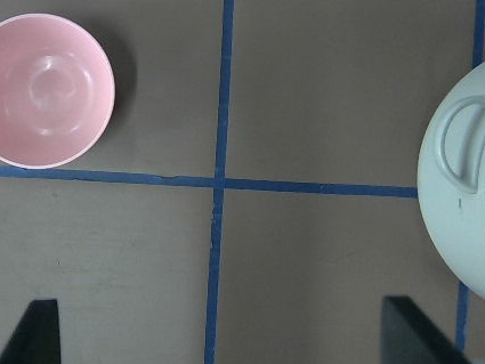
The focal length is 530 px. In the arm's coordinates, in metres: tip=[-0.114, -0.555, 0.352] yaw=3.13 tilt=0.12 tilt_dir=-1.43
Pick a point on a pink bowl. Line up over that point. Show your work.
Pink bowl: pixel (37, 85)
Where the gripper would land: (195, 184)
Gap right in the image ≈ -0.152 m
Gap up in the image ≈ 0.097 m
Image right, in the arm's axes = (cos(yaw), sin(yaw)) = (cos(3.13), sin(3.13)) = (-1.000, 0.012)
Image up, in the arm's axes = (-sin(yaw), cos(yaw)) = (-0.012, -1.000)
Move = gap right × image right + gap up × image up = -0.152 × (-1.000, 0.012) + 0.097 × (-0.012, -1.000) = (0.151, -0.099) m
Target = tip + move = (-0.114, -0.555) + (0.151, -0.099) = (0.037, -0.654) m
Distance to move = √(0.151² + (-0.099)²) = 0.181 m
Lined up to begin with (within 0.02 m)? 0.181 ≥ 0.02, so no
